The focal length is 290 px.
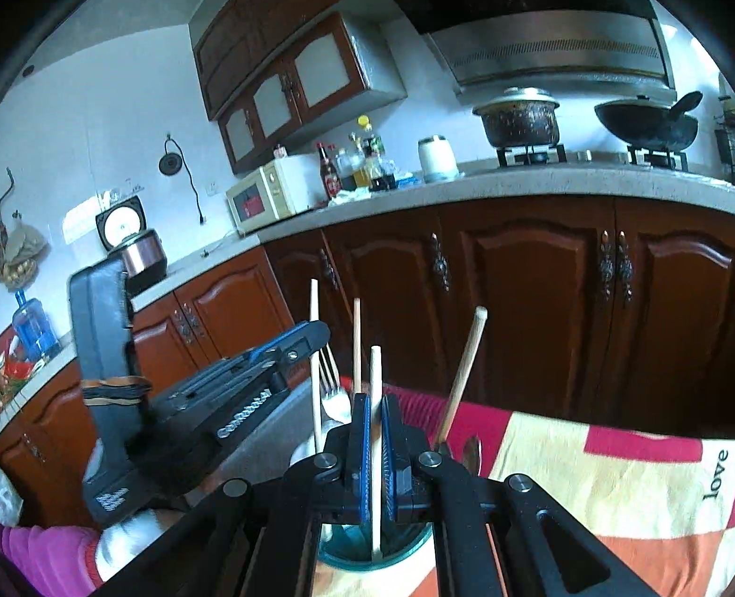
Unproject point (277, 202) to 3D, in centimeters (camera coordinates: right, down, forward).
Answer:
(-41.8, -45.4, 126.6)

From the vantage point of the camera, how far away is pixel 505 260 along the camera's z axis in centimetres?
59.1

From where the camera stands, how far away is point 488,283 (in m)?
0.64

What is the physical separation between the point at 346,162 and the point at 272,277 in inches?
22.60

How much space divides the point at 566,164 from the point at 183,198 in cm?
168.9

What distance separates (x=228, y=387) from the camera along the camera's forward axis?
4.81 inches

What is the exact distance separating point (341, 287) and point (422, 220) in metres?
0.40

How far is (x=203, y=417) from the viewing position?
0.09m

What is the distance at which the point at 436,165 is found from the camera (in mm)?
742

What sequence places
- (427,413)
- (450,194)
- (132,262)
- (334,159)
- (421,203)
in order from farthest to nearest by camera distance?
(334,159) → (132,262) → (421,203) → (450,194) → (427,413)

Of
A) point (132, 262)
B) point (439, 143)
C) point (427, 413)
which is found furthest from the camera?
point (132, 262)

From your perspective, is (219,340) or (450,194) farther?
(219,340)

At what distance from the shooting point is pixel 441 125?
3.371 ft

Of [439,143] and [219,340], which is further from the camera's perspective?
[219,340]

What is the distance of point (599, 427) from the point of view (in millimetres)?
209

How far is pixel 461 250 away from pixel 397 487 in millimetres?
642

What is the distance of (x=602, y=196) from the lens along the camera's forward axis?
0.39 m

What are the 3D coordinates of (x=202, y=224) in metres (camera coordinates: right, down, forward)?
(-0.923, -0.439, 1.414)

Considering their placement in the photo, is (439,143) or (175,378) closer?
(439,143)

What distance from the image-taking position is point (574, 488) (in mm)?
189

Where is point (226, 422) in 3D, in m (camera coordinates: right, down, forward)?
(-0.055, 0.046, 0.095)

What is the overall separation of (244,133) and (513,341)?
5.275ft

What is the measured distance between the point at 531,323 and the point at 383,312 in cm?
45.4
